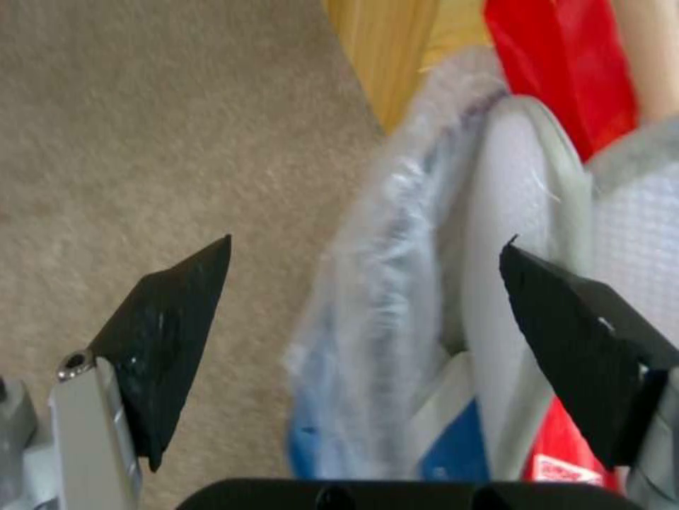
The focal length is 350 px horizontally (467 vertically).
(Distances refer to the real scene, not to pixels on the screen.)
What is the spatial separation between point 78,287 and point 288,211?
0.23 m

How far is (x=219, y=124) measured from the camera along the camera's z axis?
17.55 inches

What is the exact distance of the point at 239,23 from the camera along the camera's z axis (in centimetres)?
50.8

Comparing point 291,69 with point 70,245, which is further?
point 291,69

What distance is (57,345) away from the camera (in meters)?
0.34

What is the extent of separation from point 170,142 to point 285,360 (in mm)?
250

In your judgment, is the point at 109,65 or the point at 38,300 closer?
the point at 38,300

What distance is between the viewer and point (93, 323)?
0.35 meters

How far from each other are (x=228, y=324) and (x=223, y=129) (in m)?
0.20

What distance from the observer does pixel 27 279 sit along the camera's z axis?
0.35m

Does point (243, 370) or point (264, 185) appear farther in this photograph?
point (264, 185)

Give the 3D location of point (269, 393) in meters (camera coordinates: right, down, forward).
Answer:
(-0.069, 0.104, 0.349)

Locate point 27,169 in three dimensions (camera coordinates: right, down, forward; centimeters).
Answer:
(-35.6, -7.4, 39.4)

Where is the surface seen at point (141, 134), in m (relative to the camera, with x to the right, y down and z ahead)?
(-0.245, -0.113, 0.427)

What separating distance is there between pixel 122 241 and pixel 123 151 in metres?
0.09

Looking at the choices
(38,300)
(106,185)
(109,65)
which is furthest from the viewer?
(109,65)

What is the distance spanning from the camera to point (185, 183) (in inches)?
16.24

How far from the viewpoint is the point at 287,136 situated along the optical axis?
45.3cm

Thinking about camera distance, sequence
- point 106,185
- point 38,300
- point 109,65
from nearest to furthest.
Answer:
point 38,300 → point 106,185 → point 109,65

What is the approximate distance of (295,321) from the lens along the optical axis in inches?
14.75

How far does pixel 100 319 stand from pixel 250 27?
358mm

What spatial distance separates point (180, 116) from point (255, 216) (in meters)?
0.15

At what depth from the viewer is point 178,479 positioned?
315 mm
